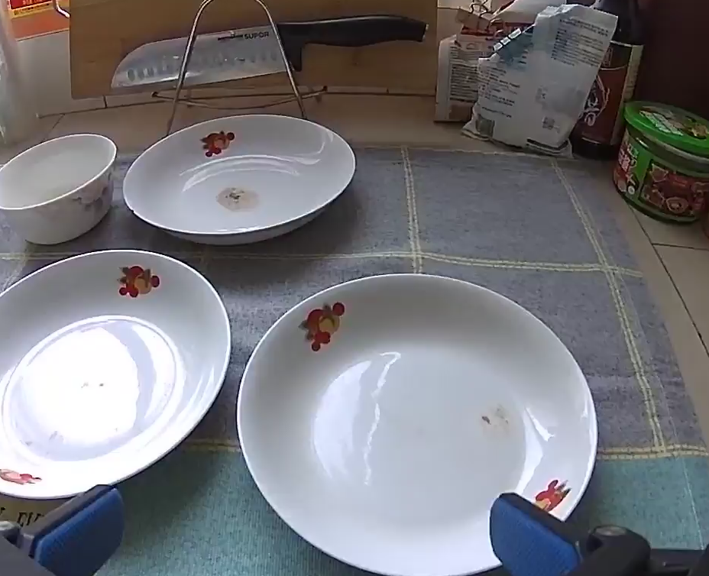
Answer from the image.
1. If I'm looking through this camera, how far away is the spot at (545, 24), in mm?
Approximately 463 mm.
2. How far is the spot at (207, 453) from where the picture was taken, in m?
Approximately 0.284 m.
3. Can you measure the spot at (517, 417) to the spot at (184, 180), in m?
Approximately 0.333 m.
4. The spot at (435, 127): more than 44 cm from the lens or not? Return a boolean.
True
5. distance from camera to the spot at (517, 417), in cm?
Approximately 30.1 cm.
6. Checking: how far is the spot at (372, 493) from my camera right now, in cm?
Approximately 26.7 cm.
